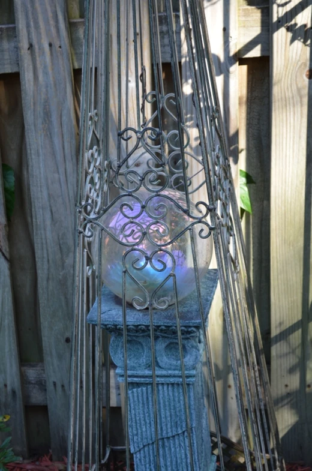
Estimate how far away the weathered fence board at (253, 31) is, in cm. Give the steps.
Endpoints: (253, 6), (253, 57)
Actual span ~ 19.4 cm
Apparent span = 57 - 6 = 51 px
Focal length ~ 540 px
Depth = focal length * actual span / apparent span = 540 * 19.4 / 51 = 205.4 cm
